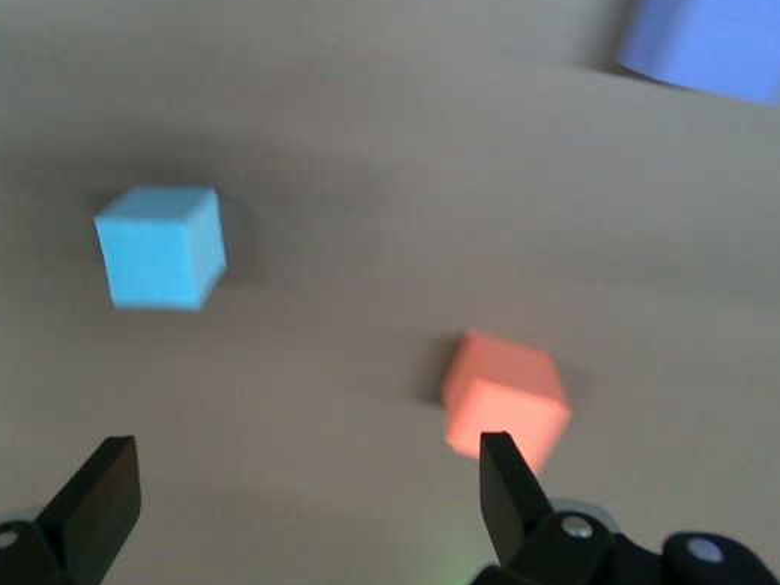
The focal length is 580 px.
Query: If objects in the photo were listed from top to bottom, which of the plain orange block at column 502, row 387 or the blue block at column 726, row 26 would come earlier?
Result: the blue block
Query: Should a rope on the blue block at column 726, row 26 be pulled rightwards to centre it in the frame?
Result: no
Query: If the plain orange block at column 502, row 387 and the blue block at column 726, row 26 swapped places, would the plain orange block at column 502, row 387 end up farther right in the picture?
Result: yes
